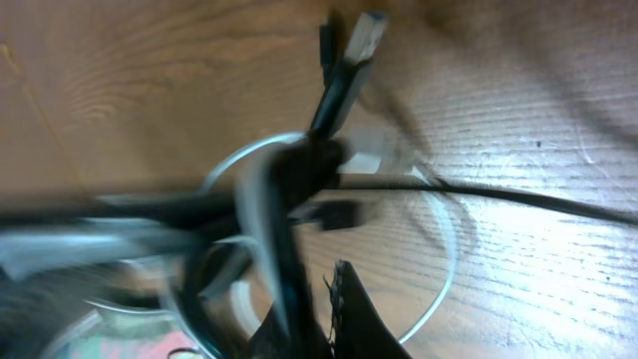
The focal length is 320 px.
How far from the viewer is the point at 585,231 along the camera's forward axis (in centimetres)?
13.6

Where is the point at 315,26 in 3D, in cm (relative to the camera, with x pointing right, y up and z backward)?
(0.0, 8.4, -17.9)

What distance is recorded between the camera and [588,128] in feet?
0.396

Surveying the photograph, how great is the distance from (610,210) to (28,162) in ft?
3.356

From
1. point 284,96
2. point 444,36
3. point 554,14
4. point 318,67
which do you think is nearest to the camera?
point 554,14

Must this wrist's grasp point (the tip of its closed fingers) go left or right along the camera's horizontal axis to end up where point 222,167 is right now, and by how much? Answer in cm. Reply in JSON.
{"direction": "left", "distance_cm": 9.0}

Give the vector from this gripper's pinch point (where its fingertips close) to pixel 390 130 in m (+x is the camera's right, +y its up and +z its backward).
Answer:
(0.040, 0.061, -0.081)

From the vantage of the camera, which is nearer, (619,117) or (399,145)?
(619,117)

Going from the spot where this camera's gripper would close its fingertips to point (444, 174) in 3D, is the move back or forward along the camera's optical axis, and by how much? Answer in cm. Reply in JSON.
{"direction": "forward", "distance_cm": 7.2}

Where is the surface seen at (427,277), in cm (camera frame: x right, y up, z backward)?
(7.0, -6.3, -20.4)

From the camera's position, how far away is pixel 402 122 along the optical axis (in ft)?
0.556

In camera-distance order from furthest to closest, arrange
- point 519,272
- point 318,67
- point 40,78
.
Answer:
point 40,78, point 318,67, point 519,272

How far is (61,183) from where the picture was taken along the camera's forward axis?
0.804 meters

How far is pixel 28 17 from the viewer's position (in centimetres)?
51.3

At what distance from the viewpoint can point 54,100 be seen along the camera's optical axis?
633 mm

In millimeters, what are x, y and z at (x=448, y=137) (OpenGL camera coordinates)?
(64, 20, -157)

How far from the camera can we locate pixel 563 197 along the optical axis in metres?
0.136

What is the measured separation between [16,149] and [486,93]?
984 mm

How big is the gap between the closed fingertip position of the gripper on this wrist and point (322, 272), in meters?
0.181

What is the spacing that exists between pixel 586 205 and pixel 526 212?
0.022 metres

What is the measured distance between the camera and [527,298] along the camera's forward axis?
0.166 meters

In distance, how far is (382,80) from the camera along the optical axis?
0.547ft

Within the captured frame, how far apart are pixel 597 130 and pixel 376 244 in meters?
0.136

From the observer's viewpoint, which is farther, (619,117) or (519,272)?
(519,272)

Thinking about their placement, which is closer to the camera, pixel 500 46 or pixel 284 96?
pixel 500 46

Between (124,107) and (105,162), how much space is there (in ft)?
0.734
